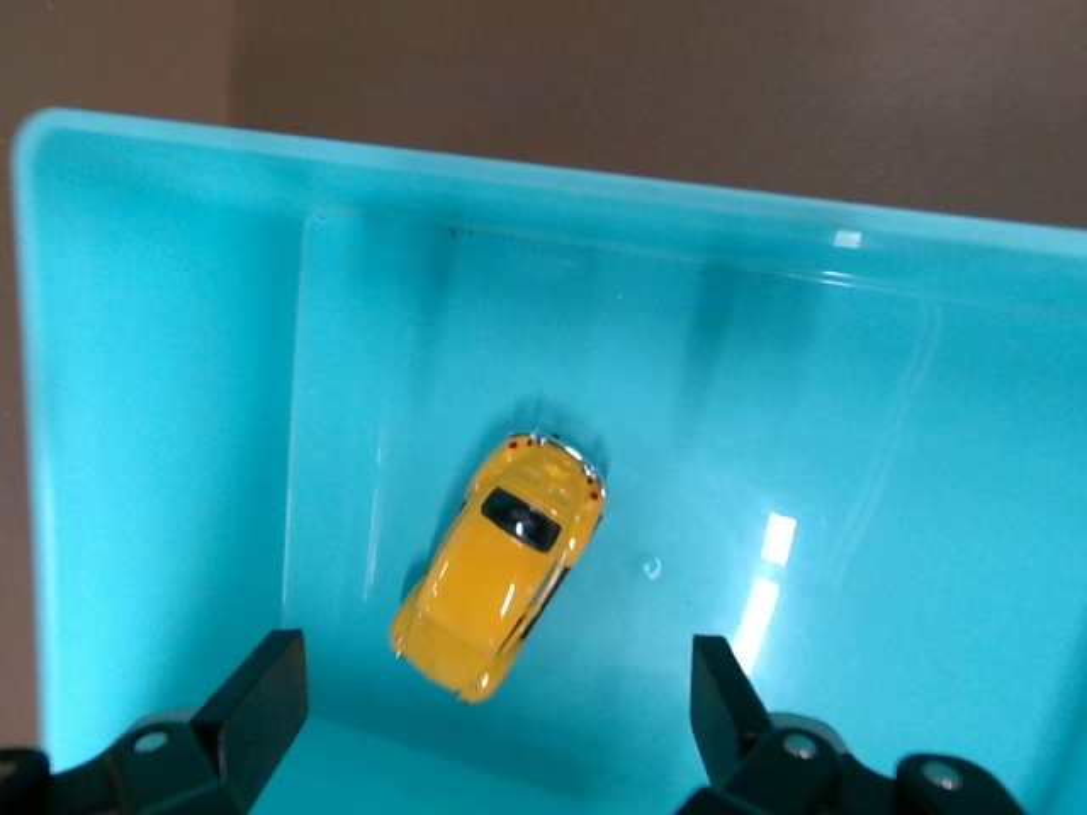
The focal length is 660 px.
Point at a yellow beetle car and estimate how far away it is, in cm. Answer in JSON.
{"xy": [505, 566], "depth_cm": 21.5}
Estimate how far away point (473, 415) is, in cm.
24.6
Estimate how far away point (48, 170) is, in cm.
15.7
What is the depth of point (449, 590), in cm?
22.1
